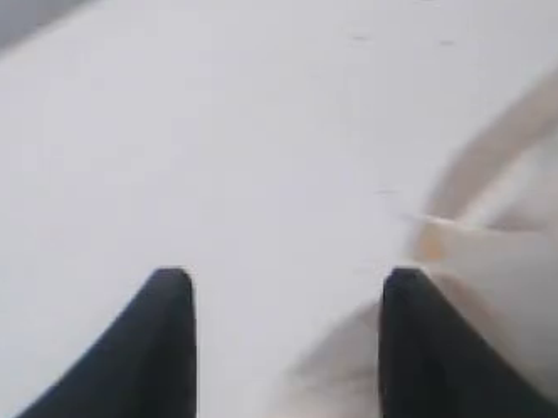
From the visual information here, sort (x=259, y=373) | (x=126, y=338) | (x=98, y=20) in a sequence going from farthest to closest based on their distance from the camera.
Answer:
(x=98, y=20)
(x=259, y=373)
(x=126, y=338)

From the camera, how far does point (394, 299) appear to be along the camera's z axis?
0.107m

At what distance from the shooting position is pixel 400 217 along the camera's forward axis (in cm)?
36.6

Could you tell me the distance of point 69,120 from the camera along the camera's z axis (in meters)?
0.498

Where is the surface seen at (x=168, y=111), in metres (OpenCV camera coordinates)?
(-0.062, -0.055, 0.462)

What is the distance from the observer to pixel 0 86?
0.543 meters

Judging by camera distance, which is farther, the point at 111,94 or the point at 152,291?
the point at 111,94

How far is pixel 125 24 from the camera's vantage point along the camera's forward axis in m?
0.519

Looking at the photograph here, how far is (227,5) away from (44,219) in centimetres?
16.3

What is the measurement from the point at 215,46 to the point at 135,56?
5.8 centimetres

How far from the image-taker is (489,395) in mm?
85

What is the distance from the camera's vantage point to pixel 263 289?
0.379 meters

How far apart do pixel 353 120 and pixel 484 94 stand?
0.064 m

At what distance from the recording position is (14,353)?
43.4 cm

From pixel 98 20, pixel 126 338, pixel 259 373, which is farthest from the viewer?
pixel 98 20

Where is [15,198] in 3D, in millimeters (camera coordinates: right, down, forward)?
(-153, -6, 485)

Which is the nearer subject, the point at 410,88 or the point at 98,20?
the point at 410,88

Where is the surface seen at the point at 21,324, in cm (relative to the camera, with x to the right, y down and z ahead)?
(-13.3, 5.9, 44.1)

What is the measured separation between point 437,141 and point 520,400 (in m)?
0.298

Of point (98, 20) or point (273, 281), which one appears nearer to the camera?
point (273, 281)

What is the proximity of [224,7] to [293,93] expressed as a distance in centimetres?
9.3

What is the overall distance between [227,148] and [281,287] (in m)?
0.090

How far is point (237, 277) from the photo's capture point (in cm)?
38.8
